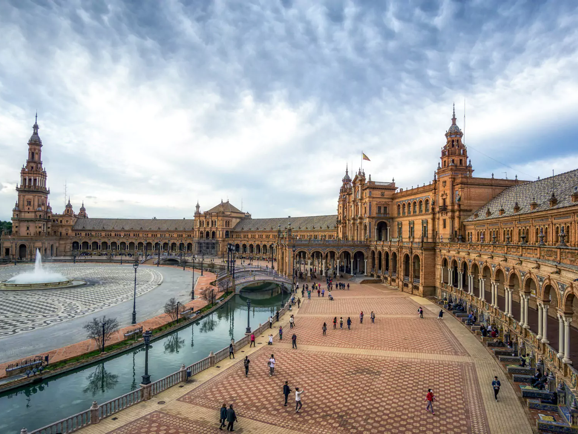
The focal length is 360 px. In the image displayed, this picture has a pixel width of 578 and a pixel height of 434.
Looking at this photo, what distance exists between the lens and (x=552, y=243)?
27.6 m

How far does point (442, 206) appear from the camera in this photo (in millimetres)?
50536

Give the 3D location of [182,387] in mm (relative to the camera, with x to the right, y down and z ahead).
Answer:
(-5853, 9422, 20465)

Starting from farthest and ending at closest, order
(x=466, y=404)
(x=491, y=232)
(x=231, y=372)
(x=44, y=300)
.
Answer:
1. (x=44, y=300)
2. (x=491, y=232)
3. (x=231, y=372)
4. (x=466, y=404)

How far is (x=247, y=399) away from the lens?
18645 mm

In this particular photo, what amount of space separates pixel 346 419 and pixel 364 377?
5.04m

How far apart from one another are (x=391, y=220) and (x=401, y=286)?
18712mm

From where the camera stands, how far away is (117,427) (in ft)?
53.5

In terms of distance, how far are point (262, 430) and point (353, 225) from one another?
59108 millimetres

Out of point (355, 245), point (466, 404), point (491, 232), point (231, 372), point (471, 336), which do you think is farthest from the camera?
point (355, 245)

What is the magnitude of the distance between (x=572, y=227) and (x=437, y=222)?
1098 inches

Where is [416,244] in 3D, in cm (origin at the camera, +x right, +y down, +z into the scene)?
(1719, 364, 4815)

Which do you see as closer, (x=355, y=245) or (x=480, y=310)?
(x=480, y=310)

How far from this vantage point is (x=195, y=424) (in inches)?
642

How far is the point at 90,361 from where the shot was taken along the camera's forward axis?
1036 inches

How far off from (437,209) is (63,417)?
48.3 m

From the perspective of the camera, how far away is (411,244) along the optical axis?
160 feet

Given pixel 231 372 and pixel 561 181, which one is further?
pixel 561 181

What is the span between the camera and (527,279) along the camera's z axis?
21861 mm

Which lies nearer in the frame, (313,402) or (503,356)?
(313,402)

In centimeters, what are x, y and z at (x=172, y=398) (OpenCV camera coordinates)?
(-595, 932, 1898)

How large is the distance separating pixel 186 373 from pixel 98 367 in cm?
941

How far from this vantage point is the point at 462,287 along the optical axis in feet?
136
